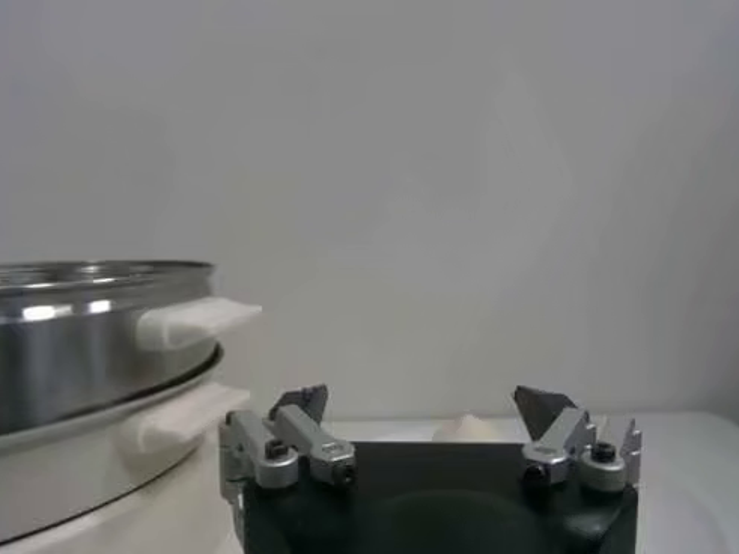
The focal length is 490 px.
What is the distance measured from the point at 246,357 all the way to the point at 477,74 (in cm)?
45.5

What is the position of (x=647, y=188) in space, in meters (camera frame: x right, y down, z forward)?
(0.337, -0.107, 0.575)

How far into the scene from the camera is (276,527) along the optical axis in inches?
4.83

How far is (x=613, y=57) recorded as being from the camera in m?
0.560

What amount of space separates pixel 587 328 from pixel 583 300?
0.038 metres

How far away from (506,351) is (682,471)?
0.734 feet

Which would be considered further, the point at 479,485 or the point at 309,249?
the point at 309,249

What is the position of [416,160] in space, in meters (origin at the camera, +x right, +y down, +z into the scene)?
(0.058, -0.143, 0.604)

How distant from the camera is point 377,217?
0.614 m

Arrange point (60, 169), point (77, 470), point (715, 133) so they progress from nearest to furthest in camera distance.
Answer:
point (77, 470) < point (715, 133) < point (60, 169)

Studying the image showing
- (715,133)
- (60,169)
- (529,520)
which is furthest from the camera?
(60,169)

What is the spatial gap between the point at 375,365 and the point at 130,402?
37.1cm

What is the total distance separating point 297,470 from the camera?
146 mm

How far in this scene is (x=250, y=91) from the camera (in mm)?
624

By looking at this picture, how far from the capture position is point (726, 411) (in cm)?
59.8

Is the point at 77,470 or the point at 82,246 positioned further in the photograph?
the point at 82,246

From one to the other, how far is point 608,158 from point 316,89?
0.365m

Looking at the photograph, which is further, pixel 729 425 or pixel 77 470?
pixel 729 425

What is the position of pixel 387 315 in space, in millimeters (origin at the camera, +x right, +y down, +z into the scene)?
(23, 48, 620)

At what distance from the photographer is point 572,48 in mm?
565

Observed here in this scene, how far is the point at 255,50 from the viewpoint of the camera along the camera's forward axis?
0.618 metres

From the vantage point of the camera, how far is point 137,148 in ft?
2.123

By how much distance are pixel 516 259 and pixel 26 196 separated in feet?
2.100
